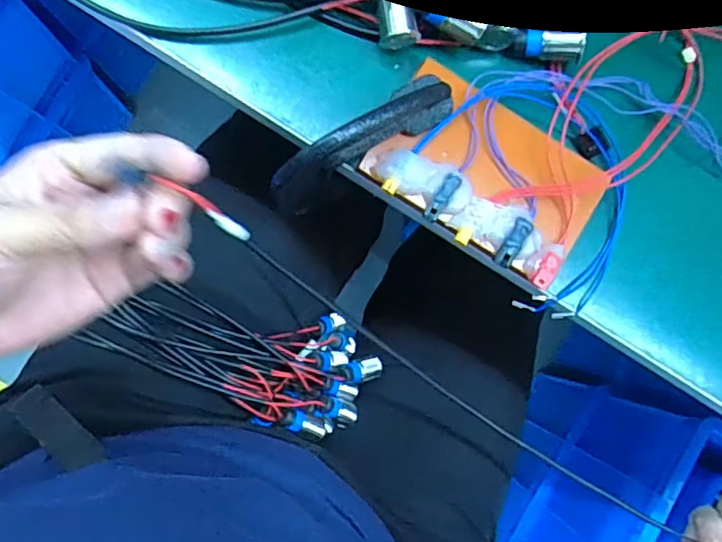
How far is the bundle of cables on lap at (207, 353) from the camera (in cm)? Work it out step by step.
Edges: (73, 336), (359, 414)
Actual span ≈ 22.2 cm
Span in pixels = √((359 - 73)² + (414 - 336)²) = 296 px
Focal length ≈ 560 px
Distance from the camera = focal length · actual span / span in pixels = 560 · 22.2 / 296 = 42.0 cm
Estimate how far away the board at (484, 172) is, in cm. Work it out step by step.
Edges: (387, 139), (566, 256)
Actual span ≈ 11.0 cm
Span in pixels = √((566 - 387)² + (256 - 139)²) = 214 px
Distance from the camera = focal length · actual span / span in pixels = 560 · 11.0 / 214 = 28.8 cm
